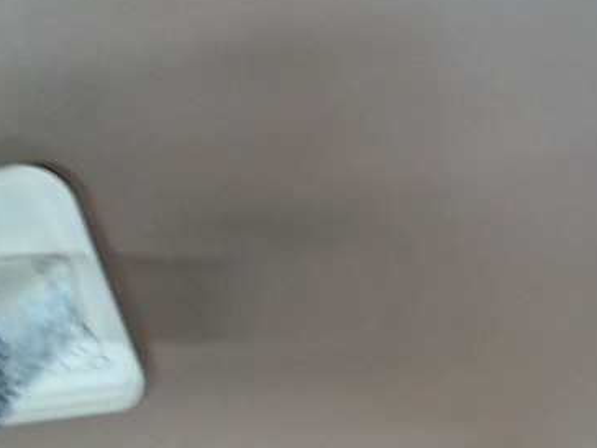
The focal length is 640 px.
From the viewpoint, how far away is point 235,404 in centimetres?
53.9

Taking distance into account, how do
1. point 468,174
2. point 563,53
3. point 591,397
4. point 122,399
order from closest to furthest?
point 563,53
point 468,174
point 591,397
point 122,399

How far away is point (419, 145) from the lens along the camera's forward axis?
0.43 meters

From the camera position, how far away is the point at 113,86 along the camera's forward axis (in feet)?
1.49

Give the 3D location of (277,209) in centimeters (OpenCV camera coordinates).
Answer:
(-1.4, -1.0, 46.8)

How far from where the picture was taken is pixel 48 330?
471mm

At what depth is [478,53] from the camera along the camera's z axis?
407mm

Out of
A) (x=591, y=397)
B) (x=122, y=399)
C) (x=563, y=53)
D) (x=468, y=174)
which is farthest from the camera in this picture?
(x=122, y=399)

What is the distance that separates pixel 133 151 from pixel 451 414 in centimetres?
32.4

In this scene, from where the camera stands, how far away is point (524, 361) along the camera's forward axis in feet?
1.58

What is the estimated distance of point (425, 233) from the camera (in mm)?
457

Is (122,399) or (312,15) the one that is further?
(122,399)

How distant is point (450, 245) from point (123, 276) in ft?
0.84

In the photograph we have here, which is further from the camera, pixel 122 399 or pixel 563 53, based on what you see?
pixel 122 399

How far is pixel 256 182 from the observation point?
463mm

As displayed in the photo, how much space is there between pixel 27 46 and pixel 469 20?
299mm

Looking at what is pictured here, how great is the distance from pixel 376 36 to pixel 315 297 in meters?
0.20

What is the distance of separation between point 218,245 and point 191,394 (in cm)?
14.5

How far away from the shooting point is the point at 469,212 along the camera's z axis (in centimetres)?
44.6

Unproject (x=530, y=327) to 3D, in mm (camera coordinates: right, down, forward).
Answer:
(177, 79, 470)

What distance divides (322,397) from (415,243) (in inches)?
6.25

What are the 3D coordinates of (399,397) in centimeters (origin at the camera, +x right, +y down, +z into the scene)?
(8.3, 14.3, 51.2)

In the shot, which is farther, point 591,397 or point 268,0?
point 591,397
